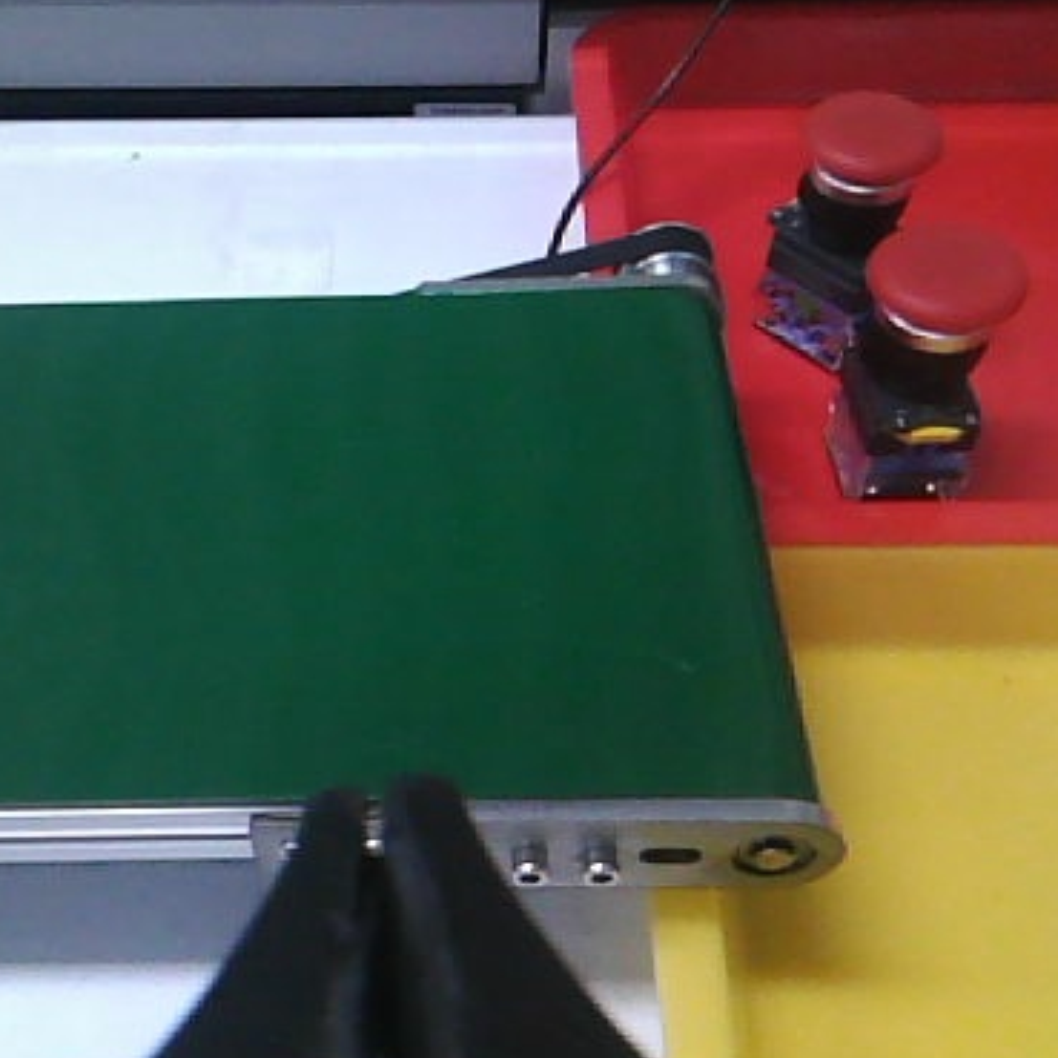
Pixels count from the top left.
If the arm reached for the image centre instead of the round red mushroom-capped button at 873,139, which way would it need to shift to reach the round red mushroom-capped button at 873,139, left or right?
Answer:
right
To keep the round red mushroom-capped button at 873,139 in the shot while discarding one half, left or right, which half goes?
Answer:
left
